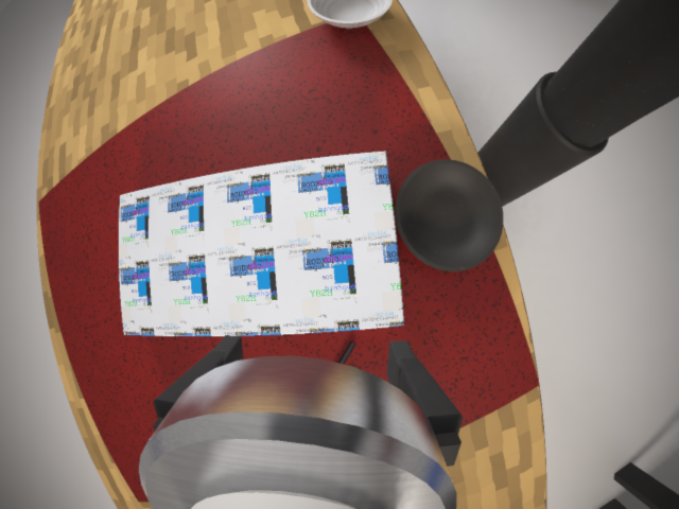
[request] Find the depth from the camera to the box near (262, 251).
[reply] The box near (262, 251) sits about 21.3 cm away.
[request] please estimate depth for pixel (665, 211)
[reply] Depth: 82.3 cm.
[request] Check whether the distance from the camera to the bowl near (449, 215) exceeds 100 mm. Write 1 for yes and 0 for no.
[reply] 1
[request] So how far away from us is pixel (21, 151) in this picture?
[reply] Around 109.6 cm.
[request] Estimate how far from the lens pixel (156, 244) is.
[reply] Roughly 22.0 cm.
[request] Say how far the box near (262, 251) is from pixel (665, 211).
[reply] Straight line: 155.9 cm.
